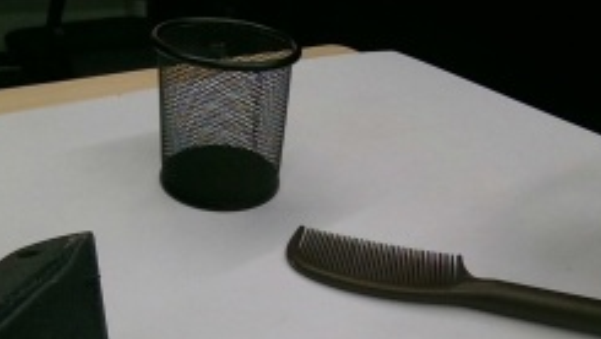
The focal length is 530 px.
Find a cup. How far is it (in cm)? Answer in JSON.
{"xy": [226, 143], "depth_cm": 32.1}
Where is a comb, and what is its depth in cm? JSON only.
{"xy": [369, 268], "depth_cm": 31.6}
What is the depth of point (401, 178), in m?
0.42
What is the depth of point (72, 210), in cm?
32.5
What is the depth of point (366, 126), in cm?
49.7
